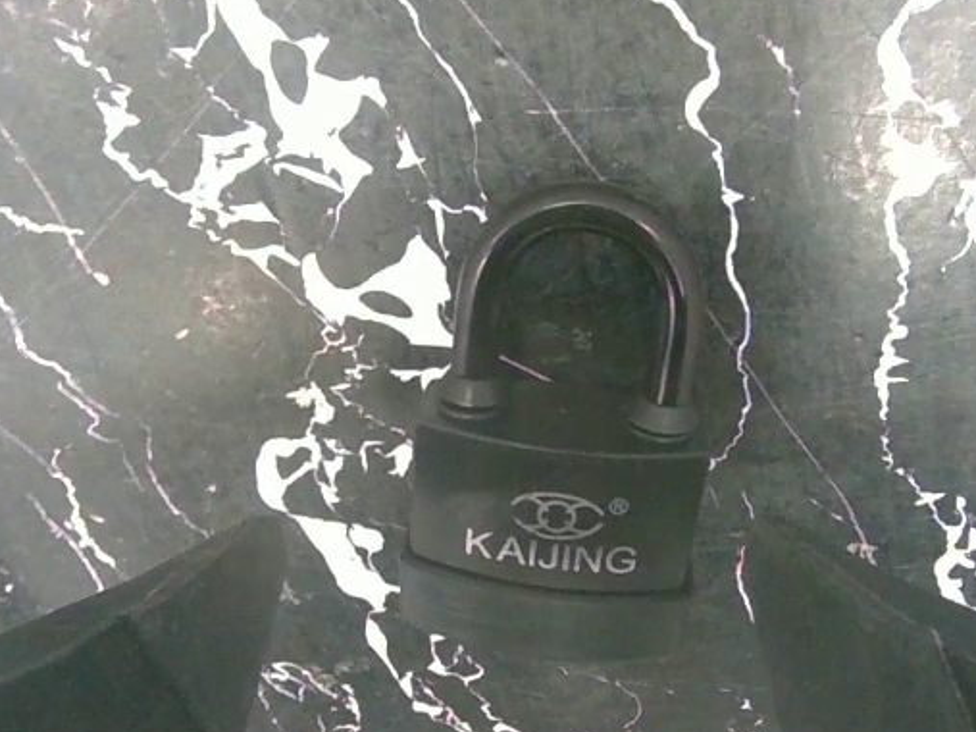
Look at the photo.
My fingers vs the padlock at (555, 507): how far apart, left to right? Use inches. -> Relative to the jaws, the side-to-side position of the padlock at (555, 507) is 0.5 in to the right.
